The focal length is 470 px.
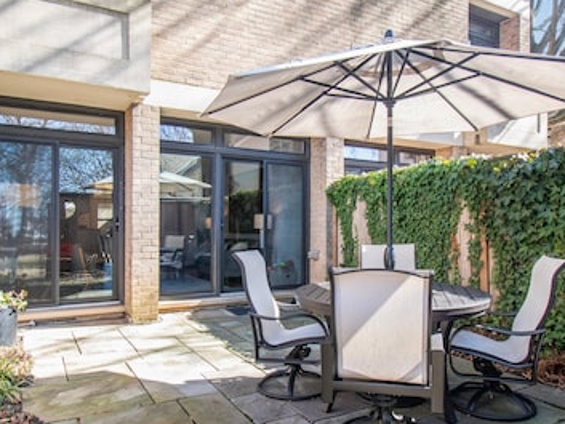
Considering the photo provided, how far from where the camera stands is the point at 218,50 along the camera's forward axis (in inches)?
292

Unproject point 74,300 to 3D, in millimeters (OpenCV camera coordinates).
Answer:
(-2805, 1211, 6441)

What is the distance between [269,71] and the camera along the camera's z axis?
10.7 feet

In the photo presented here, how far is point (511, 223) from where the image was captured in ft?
15.1

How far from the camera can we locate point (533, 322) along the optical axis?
10.3ft

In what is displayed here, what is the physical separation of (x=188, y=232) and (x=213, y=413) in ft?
14.1

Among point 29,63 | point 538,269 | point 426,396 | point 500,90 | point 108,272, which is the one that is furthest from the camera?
point 108,272

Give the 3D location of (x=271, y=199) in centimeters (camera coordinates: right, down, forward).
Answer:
(-18, -19, 797)

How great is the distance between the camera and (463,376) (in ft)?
12.8

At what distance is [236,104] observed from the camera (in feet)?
13.8

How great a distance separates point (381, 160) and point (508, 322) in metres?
4.98

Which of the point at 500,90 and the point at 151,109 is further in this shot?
the point at 151,109

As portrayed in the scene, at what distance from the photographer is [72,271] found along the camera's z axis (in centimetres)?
645

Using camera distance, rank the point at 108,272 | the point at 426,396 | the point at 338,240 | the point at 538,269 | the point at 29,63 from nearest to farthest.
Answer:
the point at 426,396
the point at 538,269
the point at 29,63
the point at 108,272
the point at 338,240

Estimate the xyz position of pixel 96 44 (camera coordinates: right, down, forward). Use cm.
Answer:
(-219, -196, 594)

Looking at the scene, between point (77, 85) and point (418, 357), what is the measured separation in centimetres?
513

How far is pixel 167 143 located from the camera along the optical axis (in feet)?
23.6

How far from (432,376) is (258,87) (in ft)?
7.91

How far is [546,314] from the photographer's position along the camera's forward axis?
3.00 metres

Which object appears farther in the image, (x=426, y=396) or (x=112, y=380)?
(x=112, y=380)

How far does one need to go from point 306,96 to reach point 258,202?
3.63 metres

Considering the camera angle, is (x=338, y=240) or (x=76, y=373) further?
(x=338, y=240)

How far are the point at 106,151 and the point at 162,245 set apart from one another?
1.53 m
